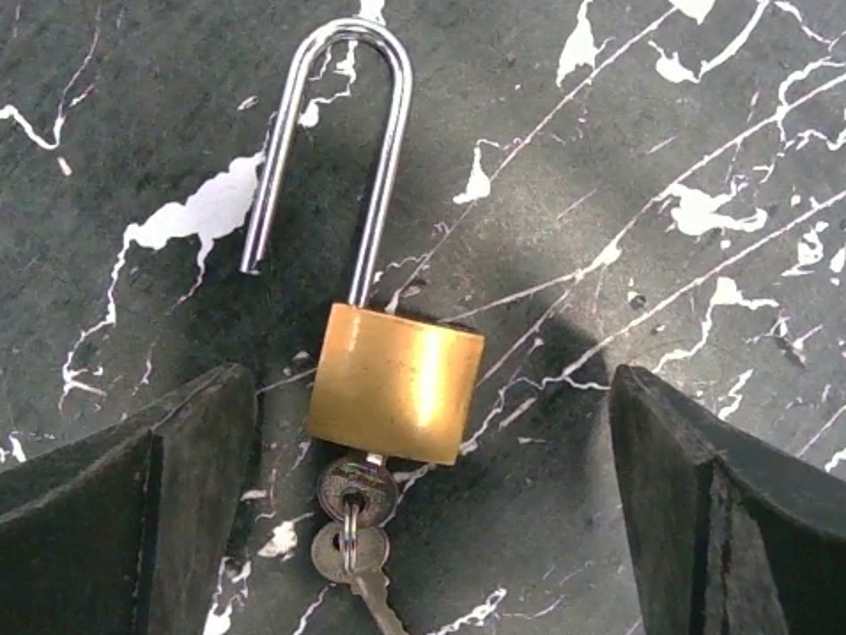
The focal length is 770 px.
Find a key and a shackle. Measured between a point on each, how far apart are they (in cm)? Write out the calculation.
Key: pixel (354, 485), depth ≈ 14.9 cm
Shackle: pixel (349, 27), depth ≈ 14.7 cm
Difference across the image ≈ 8.8 cm
Depth difference = 14.9 − 14.7 = 0.2 cm
Straight-line distance = √(difference across the image² + depth difference²) = √(8.8² + 0.2²) = 8.8 cm
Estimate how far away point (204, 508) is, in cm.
12.0
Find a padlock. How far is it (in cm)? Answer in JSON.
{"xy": [397, 370], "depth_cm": 14.3}
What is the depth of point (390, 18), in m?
0.150
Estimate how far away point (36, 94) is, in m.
0.144
